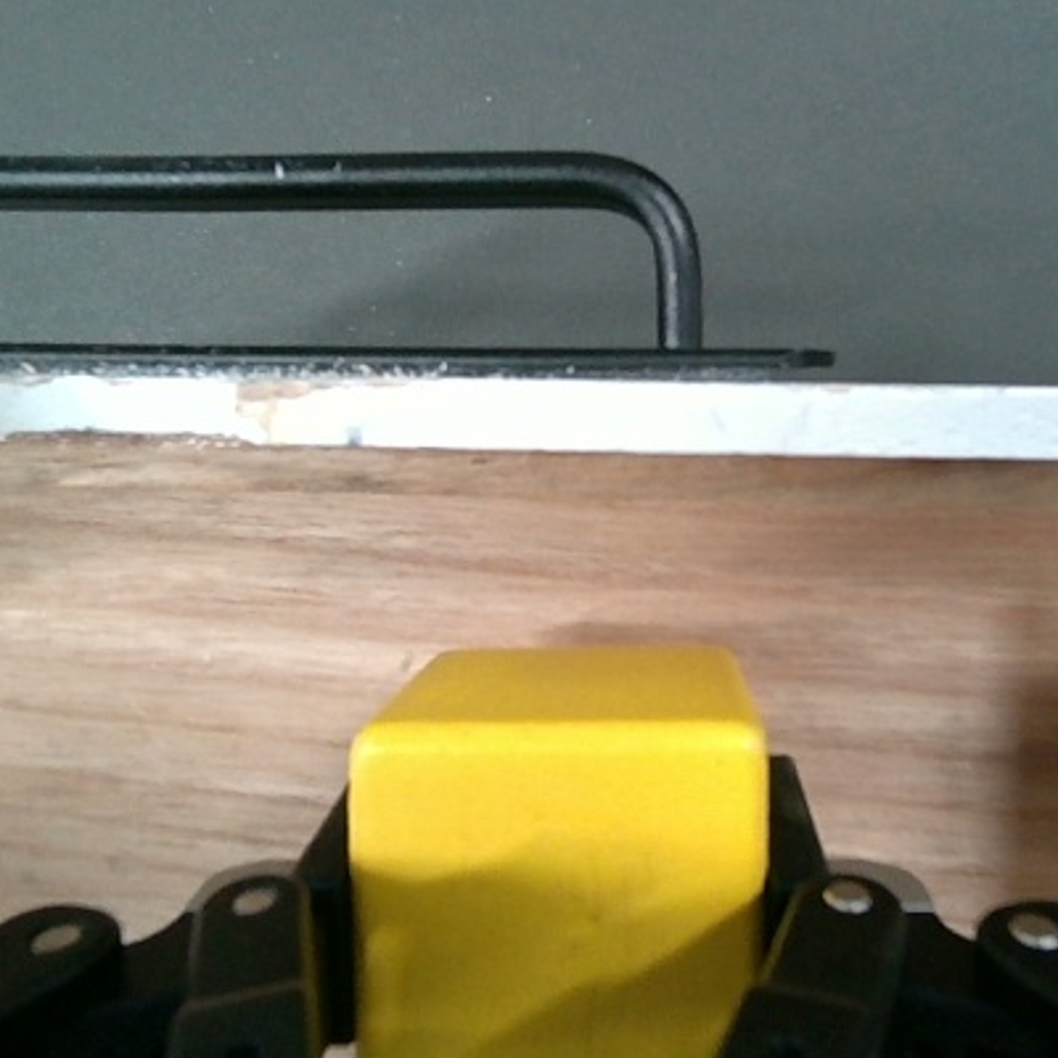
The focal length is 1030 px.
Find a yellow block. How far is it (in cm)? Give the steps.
Pixel: (559, 808)
Edges: (353, 870), (763, 870)
Size in the image = 763 - 353 = 410 px
Real size ≈ 4.9 cm
Distance from the camera = focal length · real size / size in the image = 1030 · 4.9 / 410 = 12.3 cm
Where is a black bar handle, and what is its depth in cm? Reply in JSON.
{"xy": [294, 181], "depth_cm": 15.4}
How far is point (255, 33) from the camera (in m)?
0.295
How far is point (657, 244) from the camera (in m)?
0.162
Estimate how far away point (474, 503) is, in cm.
19.5
